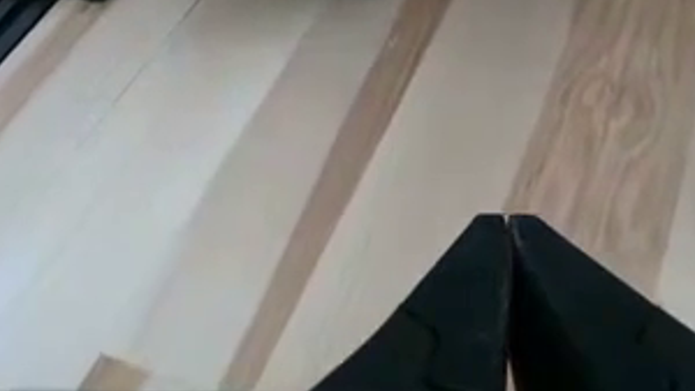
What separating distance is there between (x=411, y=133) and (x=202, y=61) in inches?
3.19

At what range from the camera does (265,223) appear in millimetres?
228

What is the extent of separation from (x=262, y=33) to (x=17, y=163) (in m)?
0.090

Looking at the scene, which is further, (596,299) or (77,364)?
(77,364)

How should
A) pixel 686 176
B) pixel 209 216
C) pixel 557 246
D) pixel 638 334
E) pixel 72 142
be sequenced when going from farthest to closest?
1. pixel 72 142
2. pixel 209 216
3. pixel 686 176
4. pixel 557 246
5. pixel 638 334

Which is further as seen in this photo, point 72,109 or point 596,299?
point 72,109

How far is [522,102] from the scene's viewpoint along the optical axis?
0.234 m

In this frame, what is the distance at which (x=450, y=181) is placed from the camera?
224 millimetres

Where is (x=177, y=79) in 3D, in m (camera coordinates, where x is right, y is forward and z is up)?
(-0.057, 0.263, 0.040)

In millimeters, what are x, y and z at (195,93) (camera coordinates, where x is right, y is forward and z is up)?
(-50, 259, 35)

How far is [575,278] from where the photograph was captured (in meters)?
0.082

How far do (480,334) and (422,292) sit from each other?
1.1 cm

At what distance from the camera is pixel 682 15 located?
242 mm

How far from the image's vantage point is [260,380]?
204 millimetres

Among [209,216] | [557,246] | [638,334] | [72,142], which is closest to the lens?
[638,334]

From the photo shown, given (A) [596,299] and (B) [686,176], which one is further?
(B) [686,176]

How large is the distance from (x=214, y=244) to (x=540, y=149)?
10.1 centimetres

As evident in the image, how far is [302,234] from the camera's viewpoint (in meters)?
0.224

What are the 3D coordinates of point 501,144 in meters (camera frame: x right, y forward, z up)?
(0.048, 0.228, 0.016)

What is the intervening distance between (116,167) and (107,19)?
0.069 meters

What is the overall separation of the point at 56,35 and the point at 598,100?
195 mm

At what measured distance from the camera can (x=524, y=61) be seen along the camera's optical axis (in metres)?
0.243

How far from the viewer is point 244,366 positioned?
0.679ft
